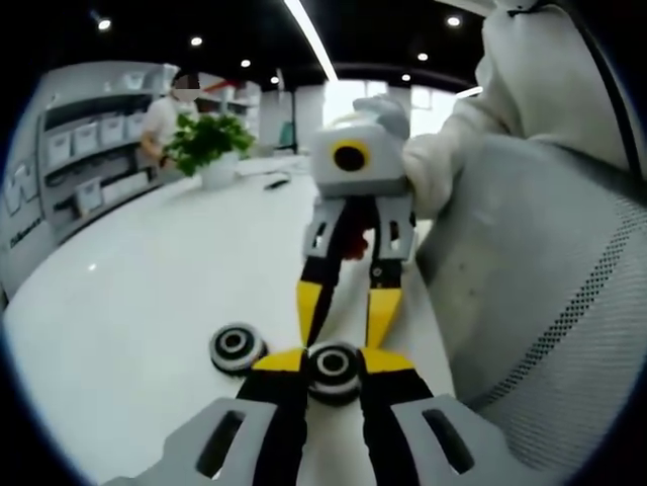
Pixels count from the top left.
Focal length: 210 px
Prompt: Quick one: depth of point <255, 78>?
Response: Around 354.5 centimeters.

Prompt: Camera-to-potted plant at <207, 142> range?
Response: The depth is 58.9 centimeters.

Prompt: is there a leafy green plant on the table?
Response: Yes, in a white pot.

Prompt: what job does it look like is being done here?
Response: Handling round metal parts with two grippers, possibly a handover.

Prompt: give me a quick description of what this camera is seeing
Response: A fisheye view over a white table where two grippers with yellow-tipped fingers meet at a round black and silver part, with a similar part beside it and a plant, shelves and a person in the background.

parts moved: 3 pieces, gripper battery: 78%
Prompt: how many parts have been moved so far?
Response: 3 pieces

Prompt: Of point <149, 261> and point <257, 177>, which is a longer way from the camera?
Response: Point <257, 177>.

